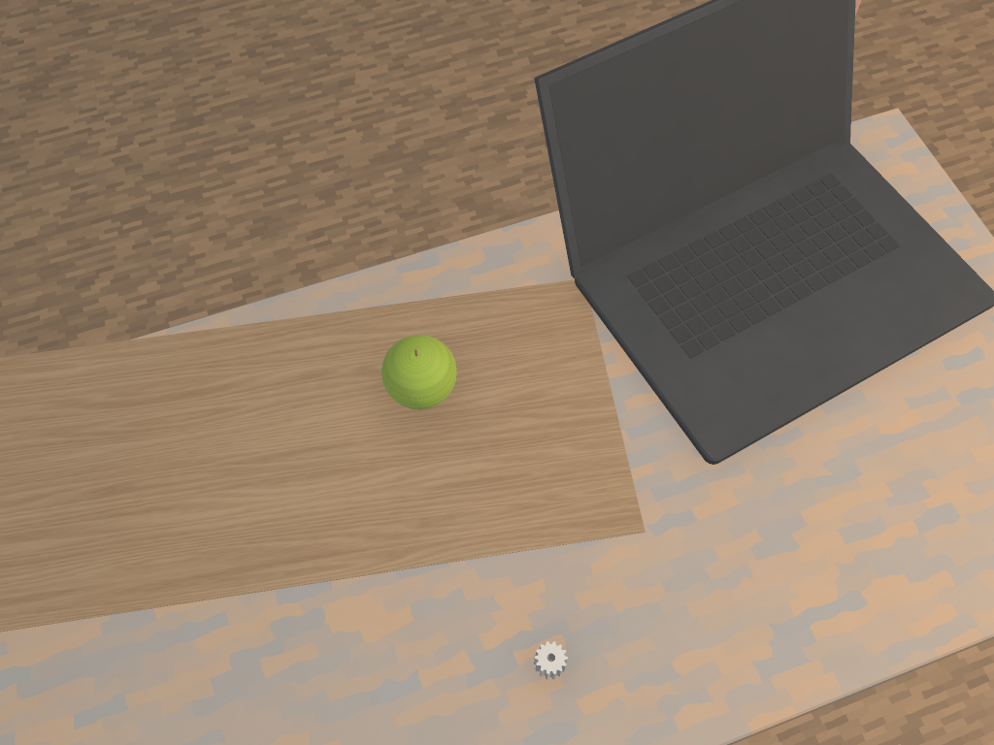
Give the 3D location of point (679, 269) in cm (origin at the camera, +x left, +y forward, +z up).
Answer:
(-18.6, 102.5, 10.5)

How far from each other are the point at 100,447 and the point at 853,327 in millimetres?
735

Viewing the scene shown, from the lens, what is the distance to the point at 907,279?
40.11 inches

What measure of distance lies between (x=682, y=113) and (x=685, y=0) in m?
1.482

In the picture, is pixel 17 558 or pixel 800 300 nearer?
pixel 17 558

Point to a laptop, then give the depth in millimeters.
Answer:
(742, 217), 1056 millimeters

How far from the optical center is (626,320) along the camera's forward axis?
99.8cm

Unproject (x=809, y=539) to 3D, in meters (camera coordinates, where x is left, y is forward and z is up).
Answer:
(-0.280, 0.902, -0.150)

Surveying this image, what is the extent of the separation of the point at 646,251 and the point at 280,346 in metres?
0.383

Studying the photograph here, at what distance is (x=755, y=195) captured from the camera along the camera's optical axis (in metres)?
1.071

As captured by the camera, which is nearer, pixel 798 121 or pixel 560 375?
pixel 560 375

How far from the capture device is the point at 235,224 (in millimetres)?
2009

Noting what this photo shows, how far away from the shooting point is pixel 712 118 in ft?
3.263

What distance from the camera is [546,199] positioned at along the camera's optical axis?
203.5 centimetres

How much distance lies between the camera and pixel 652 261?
103.1 centimetres

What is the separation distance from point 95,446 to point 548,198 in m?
1.263

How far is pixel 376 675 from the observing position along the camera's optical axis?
84.8 centimetres

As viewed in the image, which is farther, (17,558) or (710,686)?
(17,558)
